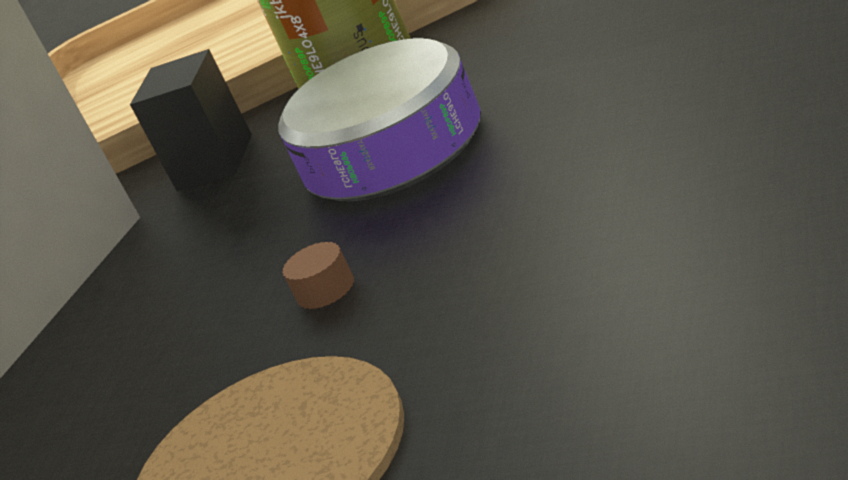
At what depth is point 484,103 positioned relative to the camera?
631 millimetres

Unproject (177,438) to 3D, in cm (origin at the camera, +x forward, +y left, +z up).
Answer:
(48.9, 8.6, -6.9)

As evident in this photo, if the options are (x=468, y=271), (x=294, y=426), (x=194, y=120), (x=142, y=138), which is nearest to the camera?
(x=294, y=426)

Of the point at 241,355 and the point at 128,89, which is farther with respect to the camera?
the point at 128,89

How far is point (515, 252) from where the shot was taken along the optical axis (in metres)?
0.515

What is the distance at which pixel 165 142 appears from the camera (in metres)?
0.663

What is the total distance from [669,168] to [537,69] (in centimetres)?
13.2

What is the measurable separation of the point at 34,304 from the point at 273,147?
0.460 ft

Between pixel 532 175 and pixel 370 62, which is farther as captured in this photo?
pixel 370 62

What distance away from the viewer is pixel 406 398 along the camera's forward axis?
0.465m

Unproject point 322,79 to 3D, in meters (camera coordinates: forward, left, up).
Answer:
(0.630, 0.046, 0.072)

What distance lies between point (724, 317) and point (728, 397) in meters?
0.039

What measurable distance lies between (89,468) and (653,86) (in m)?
0.272

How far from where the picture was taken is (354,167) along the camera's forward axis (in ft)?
1.909

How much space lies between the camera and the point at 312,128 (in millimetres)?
589

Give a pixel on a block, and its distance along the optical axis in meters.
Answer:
(192, 120), 0.655 meters

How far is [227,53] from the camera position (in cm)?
80.6

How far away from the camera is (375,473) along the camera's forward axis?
433 millimetres
